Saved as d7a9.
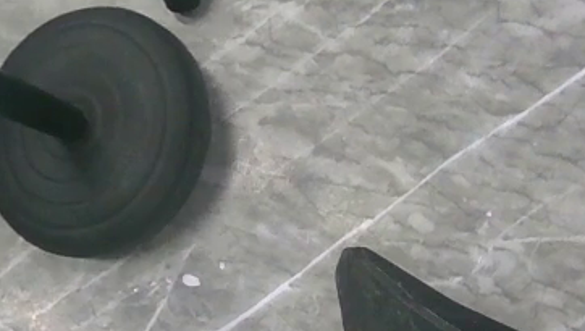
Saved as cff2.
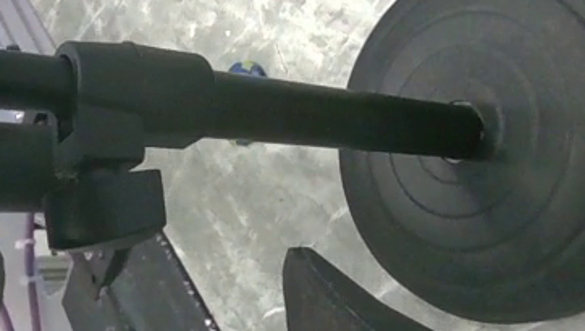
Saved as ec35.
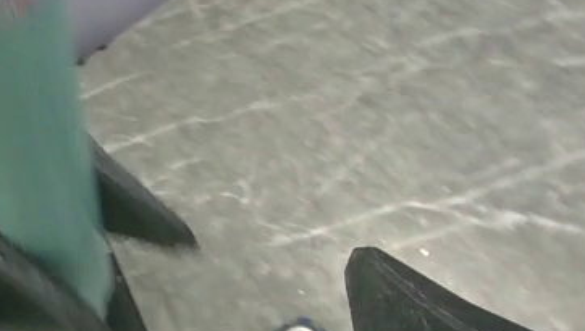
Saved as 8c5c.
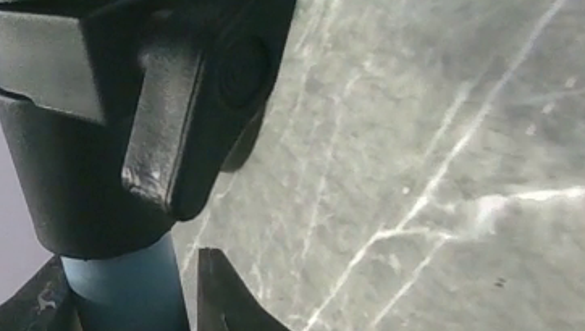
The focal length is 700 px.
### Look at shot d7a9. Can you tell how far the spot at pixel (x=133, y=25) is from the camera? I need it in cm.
30.8

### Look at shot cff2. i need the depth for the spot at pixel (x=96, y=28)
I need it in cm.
47.7

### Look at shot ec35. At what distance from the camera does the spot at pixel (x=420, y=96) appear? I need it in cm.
57.2

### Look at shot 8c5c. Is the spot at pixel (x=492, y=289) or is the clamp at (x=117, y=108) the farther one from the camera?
spot at pixel (x=492, y=289)

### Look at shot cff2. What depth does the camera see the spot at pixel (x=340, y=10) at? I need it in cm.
29.3

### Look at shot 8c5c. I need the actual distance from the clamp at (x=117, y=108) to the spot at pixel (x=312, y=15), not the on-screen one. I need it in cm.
30.2

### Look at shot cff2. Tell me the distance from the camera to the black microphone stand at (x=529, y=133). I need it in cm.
21.3

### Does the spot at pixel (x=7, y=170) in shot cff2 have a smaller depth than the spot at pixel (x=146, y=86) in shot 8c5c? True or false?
False.

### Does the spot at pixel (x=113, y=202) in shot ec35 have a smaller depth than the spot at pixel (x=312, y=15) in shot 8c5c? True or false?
True.

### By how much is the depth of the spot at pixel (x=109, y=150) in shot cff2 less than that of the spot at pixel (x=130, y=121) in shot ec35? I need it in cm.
51.6

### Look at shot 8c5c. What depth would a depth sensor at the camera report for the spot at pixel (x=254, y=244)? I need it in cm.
42.5

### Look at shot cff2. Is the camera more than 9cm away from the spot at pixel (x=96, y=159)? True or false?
True.

